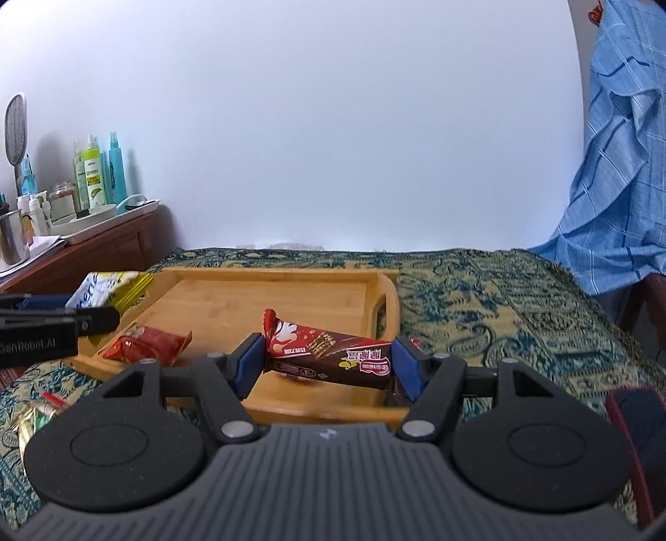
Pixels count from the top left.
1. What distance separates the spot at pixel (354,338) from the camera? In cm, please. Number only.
14.7
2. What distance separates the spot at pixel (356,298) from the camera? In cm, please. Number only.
37.6
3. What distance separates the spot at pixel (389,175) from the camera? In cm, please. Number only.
59.5
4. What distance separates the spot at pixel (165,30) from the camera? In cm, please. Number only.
51.5
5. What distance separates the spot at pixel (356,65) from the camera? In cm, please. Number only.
51.8
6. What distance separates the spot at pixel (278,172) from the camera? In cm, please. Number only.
62.4
